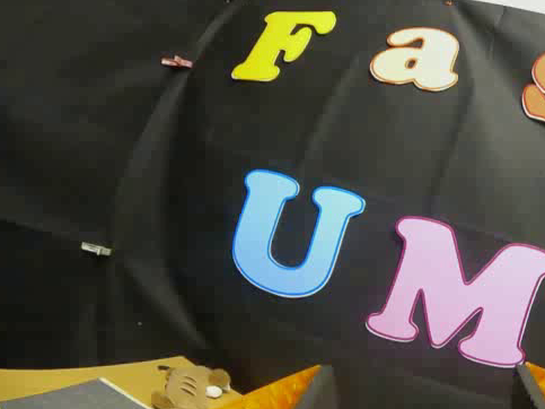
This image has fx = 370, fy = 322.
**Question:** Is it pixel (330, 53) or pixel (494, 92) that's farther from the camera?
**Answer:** Pixel (330, 53).

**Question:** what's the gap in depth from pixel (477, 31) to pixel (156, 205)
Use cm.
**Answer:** Around 44.0 centimetres.

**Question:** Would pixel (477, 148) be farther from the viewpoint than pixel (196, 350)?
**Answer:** Nope.

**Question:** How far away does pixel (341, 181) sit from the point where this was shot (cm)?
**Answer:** Around 87.9 centimetres.

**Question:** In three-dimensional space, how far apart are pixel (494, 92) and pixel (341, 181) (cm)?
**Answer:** Around 45.0 centimetres.

